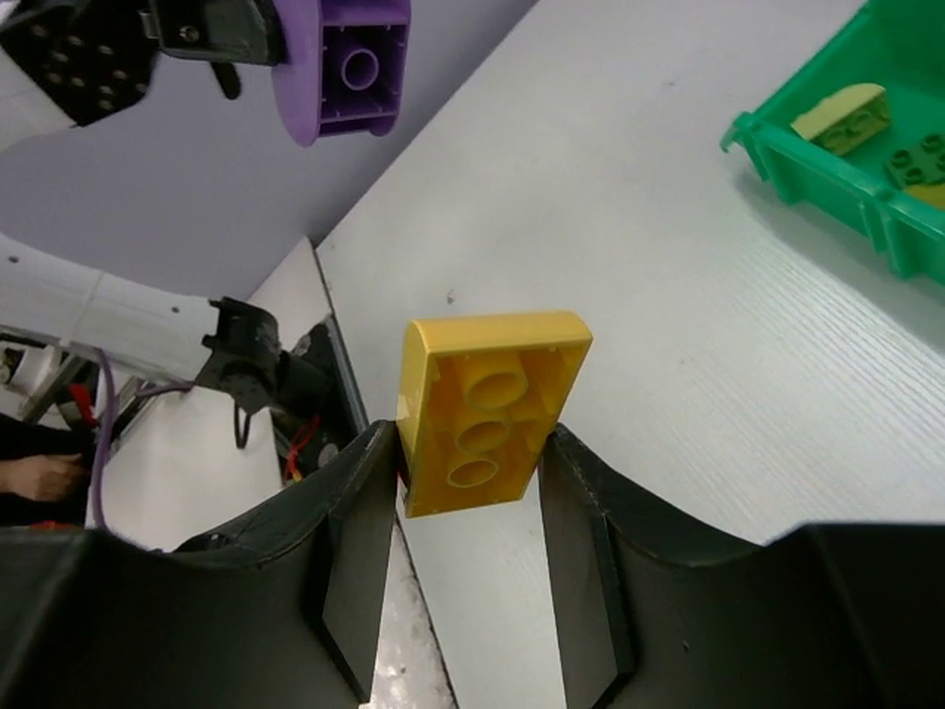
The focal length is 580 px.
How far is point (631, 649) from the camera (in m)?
0.062
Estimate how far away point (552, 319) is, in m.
0.112
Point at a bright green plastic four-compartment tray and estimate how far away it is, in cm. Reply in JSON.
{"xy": [891, 45], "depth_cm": 36.2}
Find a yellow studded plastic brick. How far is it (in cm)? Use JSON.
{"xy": [488, 380], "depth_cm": 11.5}
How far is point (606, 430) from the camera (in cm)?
40.6
